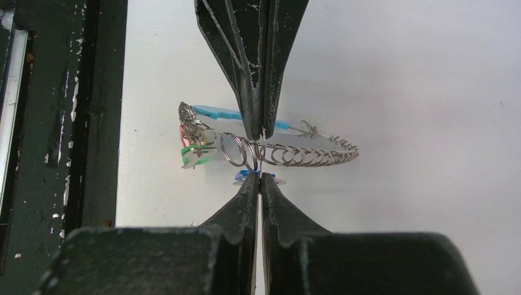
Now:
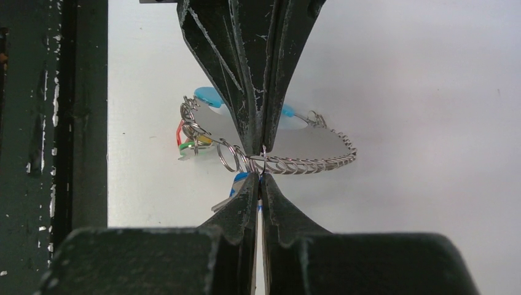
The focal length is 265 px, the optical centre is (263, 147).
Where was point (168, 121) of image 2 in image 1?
[176, 121]
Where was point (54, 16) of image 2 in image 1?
[78, 21]
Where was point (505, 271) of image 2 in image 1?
[508, 282]
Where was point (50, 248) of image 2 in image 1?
[61, 235]
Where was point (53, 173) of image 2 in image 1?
[68, 164]
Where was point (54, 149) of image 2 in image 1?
[70, 142]
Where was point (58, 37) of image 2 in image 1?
[80, 40]
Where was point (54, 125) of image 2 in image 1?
[72, 120]
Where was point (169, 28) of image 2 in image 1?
[182, 34]
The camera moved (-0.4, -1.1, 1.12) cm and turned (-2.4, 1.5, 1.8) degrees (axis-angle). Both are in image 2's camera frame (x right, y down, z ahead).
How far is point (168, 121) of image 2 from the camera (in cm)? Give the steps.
Match in image 1: (176, 121)
Lens distortion: small
With the camera's turn undone = (176, 121) rotated by (2.4, -1.5, -1.8) degrees = (167, 112)
Shift in y = 112 - 121 = -9 px, too small to triangulate
Depth by eye ~ 26.3 cm
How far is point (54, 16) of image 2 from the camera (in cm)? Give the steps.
Match in image 1: (78, 21)
Lens distortion: small
With the camera's turn undone = (78, 21) rotated by (2.4, -1.5, -1.8) degrees = (59, 11)
Shift in x = 59 - 54 = 5 px, too small to triangulate
Depth by eye ~ 25.5 cm
